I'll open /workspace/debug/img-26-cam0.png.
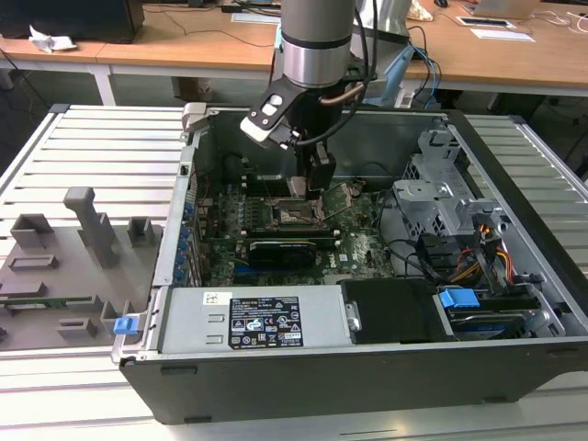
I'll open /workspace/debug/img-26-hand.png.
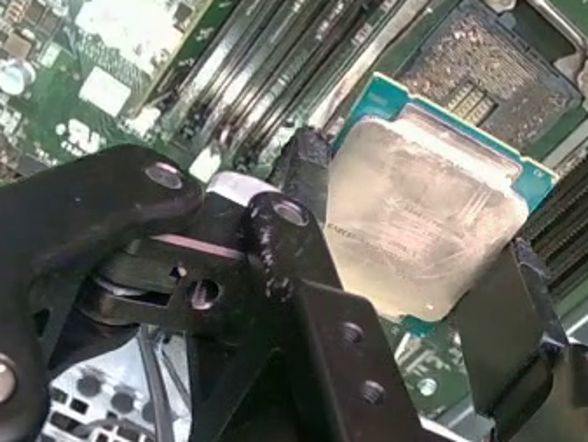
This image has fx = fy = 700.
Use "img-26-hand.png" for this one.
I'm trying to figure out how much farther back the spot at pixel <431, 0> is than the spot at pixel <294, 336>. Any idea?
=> approximately 0.122 m
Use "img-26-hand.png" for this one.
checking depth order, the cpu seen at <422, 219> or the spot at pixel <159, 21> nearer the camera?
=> the cpu seen at <422, 219>
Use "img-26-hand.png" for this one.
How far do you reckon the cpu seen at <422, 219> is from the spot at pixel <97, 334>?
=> approximately 0.072 m
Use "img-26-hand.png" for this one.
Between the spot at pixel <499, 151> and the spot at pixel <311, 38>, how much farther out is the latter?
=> approximately 0.078 m
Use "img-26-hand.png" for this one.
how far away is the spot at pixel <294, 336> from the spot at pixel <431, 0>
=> approximately 0.152 m
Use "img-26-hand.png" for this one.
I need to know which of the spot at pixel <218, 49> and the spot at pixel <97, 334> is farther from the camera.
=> the spot at pixel <218, 49>
